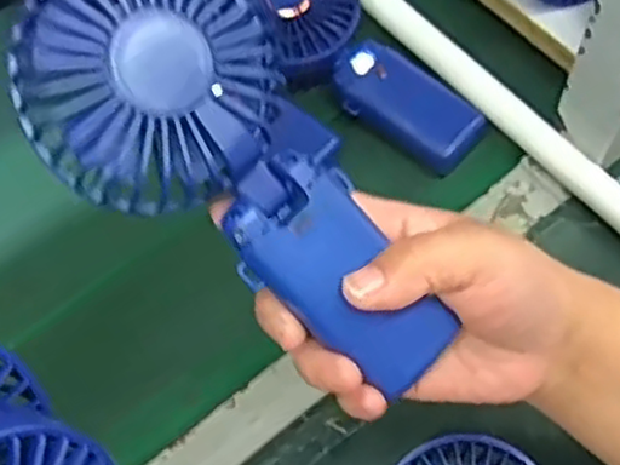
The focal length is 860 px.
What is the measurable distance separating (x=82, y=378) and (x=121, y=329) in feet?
0.128

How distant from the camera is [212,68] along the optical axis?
28.7 cm

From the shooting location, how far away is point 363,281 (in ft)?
0.975

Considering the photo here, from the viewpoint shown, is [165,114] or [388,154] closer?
[165,114]

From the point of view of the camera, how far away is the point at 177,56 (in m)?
0.285

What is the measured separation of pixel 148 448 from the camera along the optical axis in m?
0.550

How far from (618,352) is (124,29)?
219 mm

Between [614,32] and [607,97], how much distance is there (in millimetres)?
43

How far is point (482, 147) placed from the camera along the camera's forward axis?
535mm

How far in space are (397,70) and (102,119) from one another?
28.8cm

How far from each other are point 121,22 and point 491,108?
0.977ft

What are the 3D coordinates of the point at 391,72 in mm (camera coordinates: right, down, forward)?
(51, -95, 538)

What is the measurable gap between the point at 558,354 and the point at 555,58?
0.902ft

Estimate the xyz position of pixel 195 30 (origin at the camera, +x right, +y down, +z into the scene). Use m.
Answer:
(-0.035, -0.062, 0.286)

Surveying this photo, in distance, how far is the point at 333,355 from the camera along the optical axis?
1.029 feet

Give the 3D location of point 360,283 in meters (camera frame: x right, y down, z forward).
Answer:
(0.018, 0.019, 0.296)

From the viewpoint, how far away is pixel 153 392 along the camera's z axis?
1.835 feet

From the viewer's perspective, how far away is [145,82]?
282mm

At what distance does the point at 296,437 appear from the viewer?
0.442 metres
